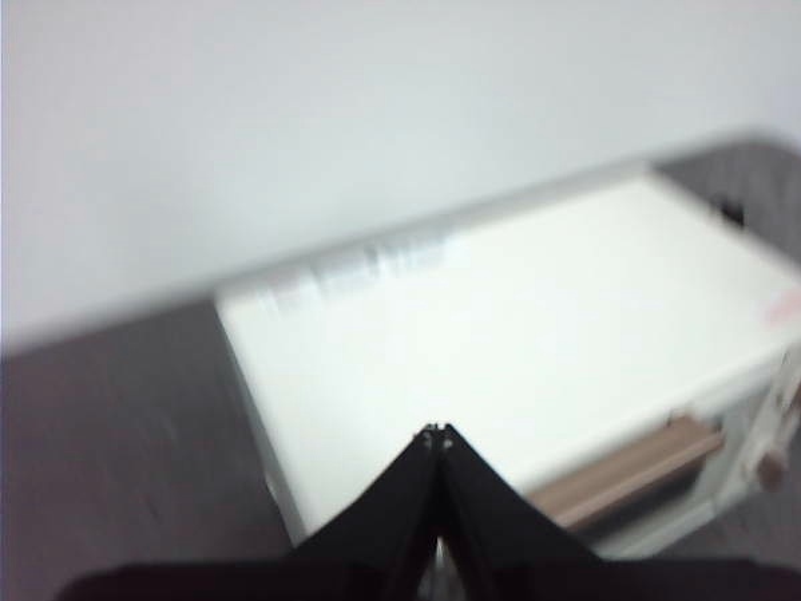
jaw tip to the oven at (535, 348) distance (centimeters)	24
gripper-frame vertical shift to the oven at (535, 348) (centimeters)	down by 7
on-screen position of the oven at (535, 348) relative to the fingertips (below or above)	above
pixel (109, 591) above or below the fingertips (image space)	below
